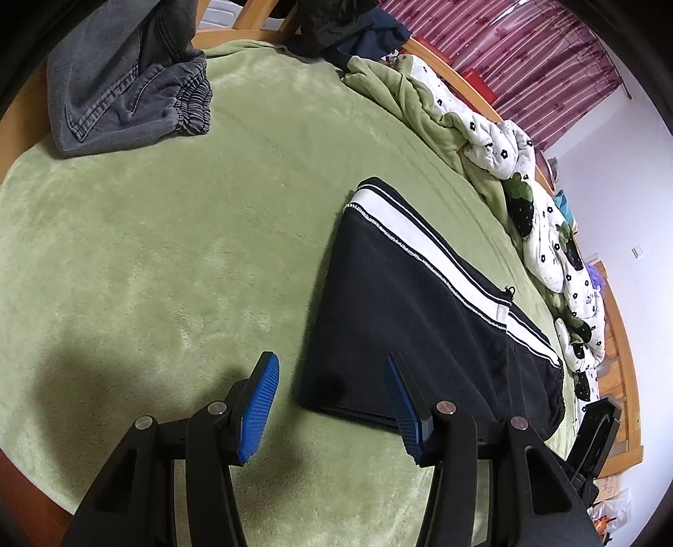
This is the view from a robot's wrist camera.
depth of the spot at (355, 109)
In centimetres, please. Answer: approx. 46.8 centimetres
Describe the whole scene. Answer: A bed with a wooden frame and a fuzzy green cover holds a folded black garment with white stripes, with a dark grey garment near the top left. A white patterned blanket is bunched along the far side, with a dark pink curtain and a pale wall beyond. Two black grippers with blue pads reach in from the bottom.
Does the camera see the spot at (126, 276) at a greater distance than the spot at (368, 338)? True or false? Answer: false
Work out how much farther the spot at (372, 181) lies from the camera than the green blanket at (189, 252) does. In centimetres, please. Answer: approx. 11.3 centimetres
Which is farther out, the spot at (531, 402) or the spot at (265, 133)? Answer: the spot at (531, 402)
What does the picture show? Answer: Two black grippers with blue pads reach over a bed with a green cover, where a folded black garment with white stripes lies.
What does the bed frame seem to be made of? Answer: It seems to be made of wood.
